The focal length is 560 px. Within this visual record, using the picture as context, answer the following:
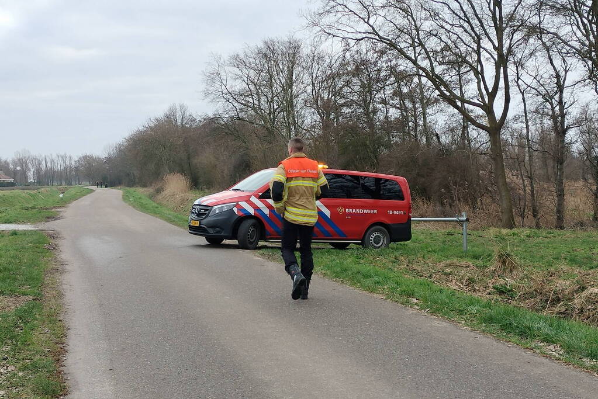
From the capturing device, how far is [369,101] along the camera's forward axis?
3112 cm

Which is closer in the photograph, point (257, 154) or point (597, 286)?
point (597, 286)

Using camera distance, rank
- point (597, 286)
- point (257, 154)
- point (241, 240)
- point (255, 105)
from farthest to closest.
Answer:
1. point (255, 105)
2. point (257, 154)
3. point (241, 240)
4. point (597, 286)

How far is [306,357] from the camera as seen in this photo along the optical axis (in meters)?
4.81

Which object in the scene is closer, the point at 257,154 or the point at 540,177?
the point at 540,177

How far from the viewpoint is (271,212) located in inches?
496

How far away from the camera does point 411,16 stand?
21688 millimetres

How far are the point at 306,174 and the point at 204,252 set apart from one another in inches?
218

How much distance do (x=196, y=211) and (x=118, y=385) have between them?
8.97 m

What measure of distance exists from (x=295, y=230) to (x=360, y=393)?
3.26m

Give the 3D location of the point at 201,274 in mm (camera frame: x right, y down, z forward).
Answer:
(-1564, 1206, 9086)

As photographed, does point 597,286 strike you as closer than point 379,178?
Yes

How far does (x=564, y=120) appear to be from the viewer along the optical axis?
25.3 metres

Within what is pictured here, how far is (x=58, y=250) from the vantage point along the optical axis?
12555mm

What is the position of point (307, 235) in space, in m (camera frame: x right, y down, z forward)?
(0.10, 0.45, 7.08)

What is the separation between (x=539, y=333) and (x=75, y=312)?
500cm

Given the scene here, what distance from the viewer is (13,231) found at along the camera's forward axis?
1616 centimetres

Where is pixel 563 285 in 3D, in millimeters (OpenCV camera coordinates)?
(3559, 1157, 7594)

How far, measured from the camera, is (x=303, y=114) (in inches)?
1606

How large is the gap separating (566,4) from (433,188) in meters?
12.0

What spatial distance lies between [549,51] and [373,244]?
43.7 ft

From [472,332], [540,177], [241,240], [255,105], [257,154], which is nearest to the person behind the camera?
[472,332]

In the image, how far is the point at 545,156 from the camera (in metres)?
26.3
